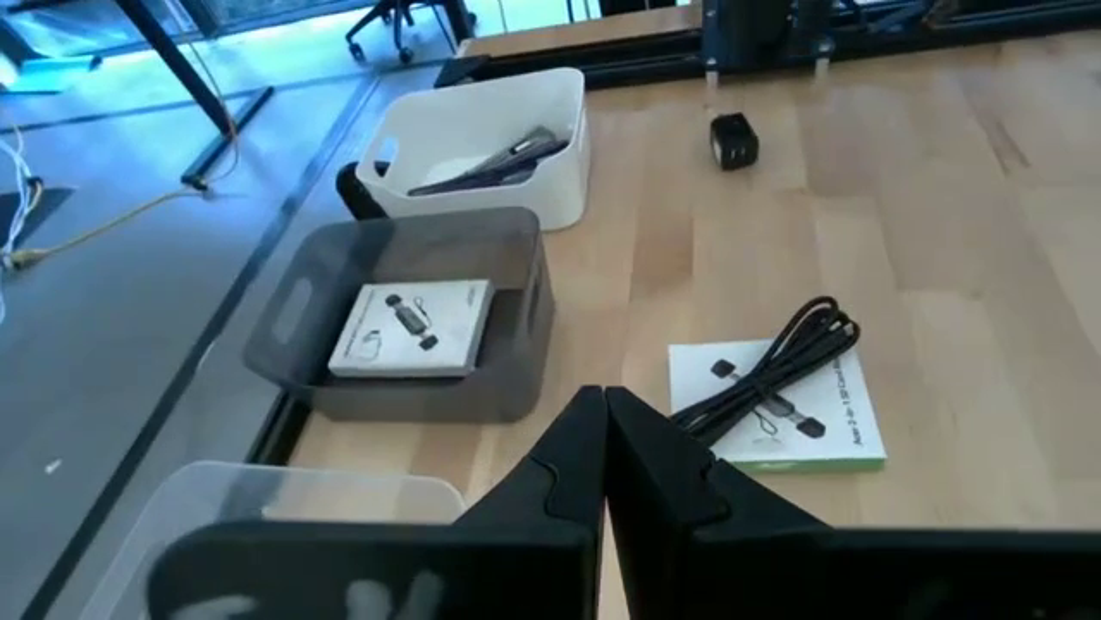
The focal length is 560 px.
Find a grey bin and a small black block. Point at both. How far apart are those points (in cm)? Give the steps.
Grey bin: at (472, 243), depth ~ 43.9 cm
Small black block: at (735, 145), depth ~ 48.1 cm
Offset in the image plane ~ 23.9 cm
Depth offset = 48.1 - 43.9 = 4.2 cm
Total distance = sqrt(offset in the image plane**2 + depth offset**2) = sqrt(23.9**2 + 4.2**2) = 24.3 cm
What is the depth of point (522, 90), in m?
0.52
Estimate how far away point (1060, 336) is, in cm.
33.8
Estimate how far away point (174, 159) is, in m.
2.82
